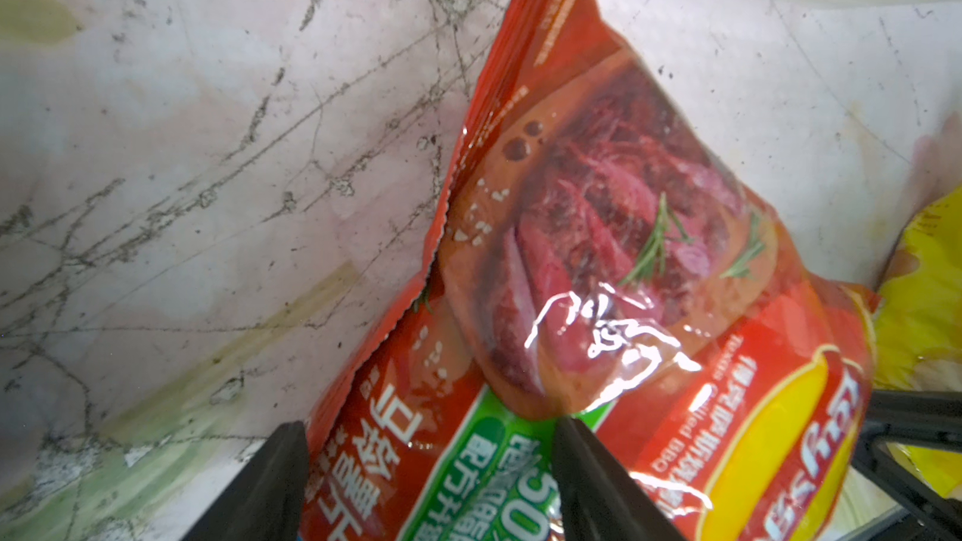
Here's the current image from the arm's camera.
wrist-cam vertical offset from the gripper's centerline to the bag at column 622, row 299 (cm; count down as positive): -3.0
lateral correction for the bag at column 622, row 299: right
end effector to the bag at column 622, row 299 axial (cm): 1.3
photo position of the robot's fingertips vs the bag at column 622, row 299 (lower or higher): lower
